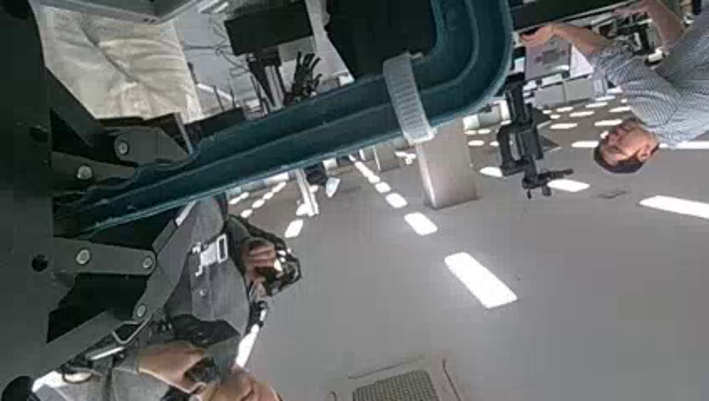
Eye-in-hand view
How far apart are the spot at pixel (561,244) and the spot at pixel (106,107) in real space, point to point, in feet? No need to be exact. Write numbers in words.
thirteen feet
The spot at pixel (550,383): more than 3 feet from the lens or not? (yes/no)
yes
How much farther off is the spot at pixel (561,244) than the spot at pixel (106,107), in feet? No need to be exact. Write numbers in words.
ten feet
